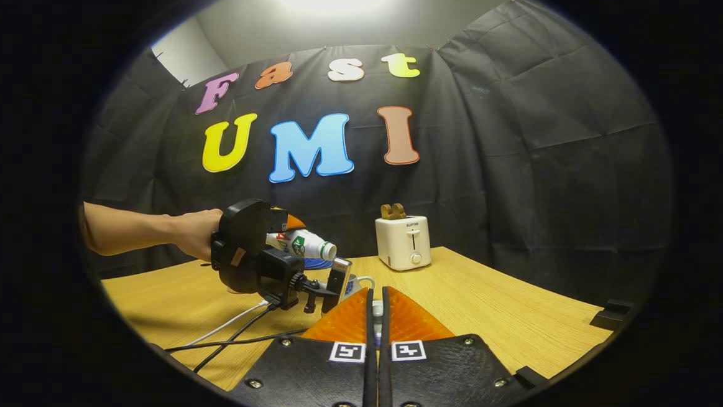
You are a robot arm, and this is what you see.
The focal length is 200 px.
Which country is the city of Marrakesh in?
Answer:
Morocco
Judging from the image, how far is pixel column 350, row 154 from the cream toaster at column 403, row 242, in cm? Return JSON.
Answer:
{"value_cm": 47.1}
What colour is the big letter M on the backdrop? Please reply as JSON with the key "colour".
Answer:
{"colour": "blue"}
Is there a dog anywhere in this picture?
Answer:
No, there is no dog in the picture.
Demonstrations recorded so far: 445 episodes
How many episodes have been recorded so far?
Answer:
445 episodes
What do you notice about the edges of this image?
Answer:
Dark, rounded fisheye vignetting
